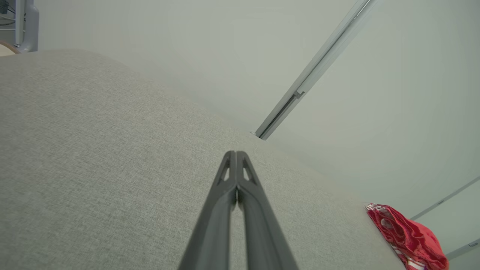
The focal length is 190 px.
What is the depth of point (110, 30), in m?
0.660
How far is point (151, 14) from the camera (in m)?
0.631
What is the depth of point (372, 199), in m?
1.019
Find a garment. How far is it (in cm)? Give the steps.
Location: (407, 236)
Opposite edges: (392, 248), (424, 225)
Size in pixels = √((424 - 392)² + (248 - 225)²) = 39 px
Actual size ≈ 9.3 cm
Distance = focal length × actual size / size in pixels = 190 × 9.3 / 39 = 45.3 cm
